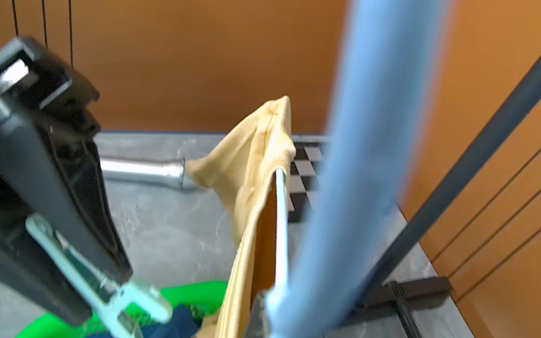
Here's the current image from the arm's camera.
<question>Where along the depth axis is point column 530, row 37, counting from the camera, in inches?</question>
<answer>19.9 in</answer>
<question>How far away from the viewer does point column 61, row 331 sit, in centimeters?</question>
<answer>38.8 cm</answer>
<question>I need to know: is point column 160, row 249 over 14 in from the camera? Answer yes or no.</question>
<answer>yes</answer>
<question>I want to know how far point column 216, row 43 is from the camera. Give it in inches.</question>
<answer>25.1 in</answer>
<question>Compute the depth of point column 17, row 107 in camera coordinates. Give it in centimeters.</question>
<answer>14.9 cm</answer>
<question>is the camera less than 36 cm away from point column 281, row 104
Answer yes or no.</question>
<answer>yes</answer>
